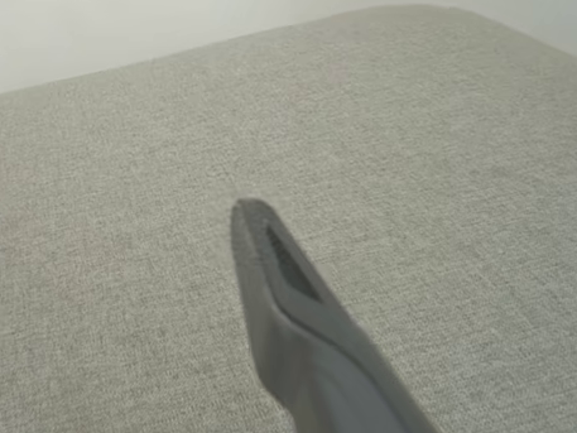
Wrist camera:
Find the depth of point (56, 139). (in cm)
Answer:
About 32 centimeters from the camera.
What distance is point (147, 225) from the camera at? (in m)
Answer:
The depth is 0.26 meters.
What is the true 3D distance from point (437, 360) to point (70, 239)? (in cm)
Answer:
approx 15 centimeters
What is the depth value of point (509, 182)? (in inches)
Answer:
It's roughly 11 inches from the lens.
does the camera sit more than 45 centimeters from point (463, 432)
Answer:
no
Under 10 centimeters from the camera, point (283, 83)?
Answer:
no
